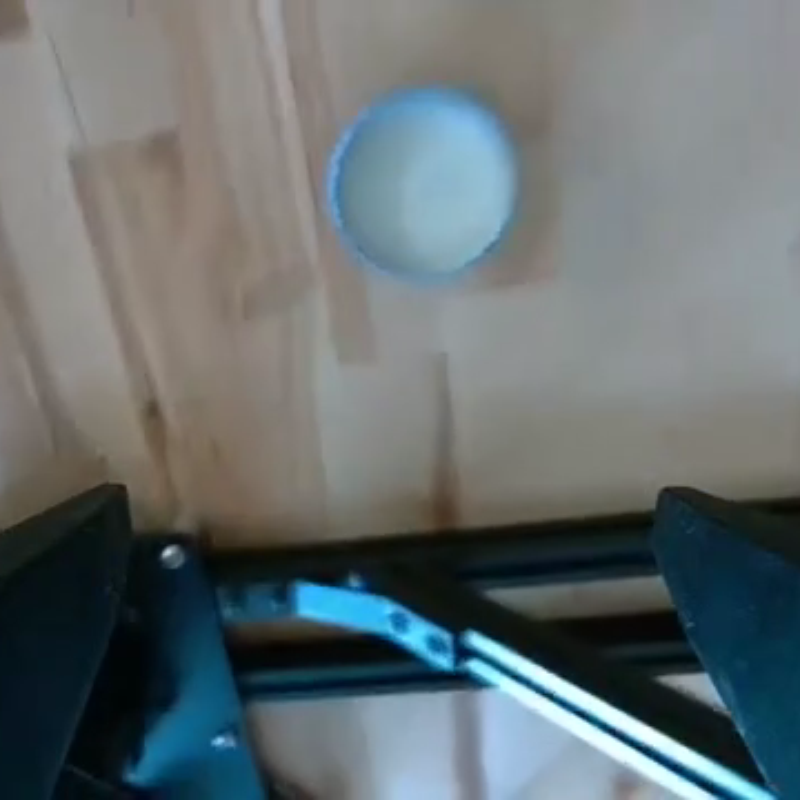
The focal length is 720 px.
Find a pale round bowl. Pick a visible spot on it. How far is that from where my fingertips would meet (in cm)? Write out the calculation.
Where the fingertips would meet: at (394, 532), depth ≈ 11.0 cm
Pale round bowl: at (423, 183), depth ≈ 23.7 cm
Forward = object depth - fingertip depth = 23.7 - 11.0 = 12.7 cm
Right of the fingertips ≈ 2.2 cm
Down from the fingertips ≈ -9.2 cm
Distance = √(forward² + right² + down²) = √(12.7² + 2.2² + (-9.2)²) = 15.8 cm
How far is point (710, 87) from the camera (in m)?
0.248
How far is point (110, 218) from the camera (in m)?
0.277
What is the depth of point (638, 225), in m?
0.267
